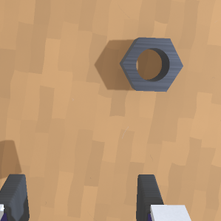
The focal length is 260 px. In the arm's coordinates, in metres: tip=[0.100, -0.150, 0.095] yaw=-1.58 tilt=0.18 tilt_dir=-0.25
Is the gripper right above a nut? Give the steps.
Nut: pixel (166, 69)
Spot straight below the gripper: (85, 143)
Offset right in the picture ≈ 0.062 m
Offset up in the picture ≈ 0.061 m
Picture right, in the arm's axes = (cos(yaw), sin(yaw)) = (cos(-1.58), sin(-1.58)) = (-0.009, -1.000)
Picture up, in the arm's axes = (-sin(yaw), cos(yaw)) = (1.000, -0.009)
Move = offset right × picture right + offset up × picture up = 0.062 × (-0.009, -1.000) + 0.061 × (1.000, -0.009) = (0.060, -0.063) m
Goal = tip + move = (0.100, -0.150) + (0.060, -0.063) = (0.160, -0.213) m
Length of the move = √(0.060² + (-0.063)²) = 0.087 m
Lined up (within 0.02 m)? 0.087 ≥ 0.02, so no
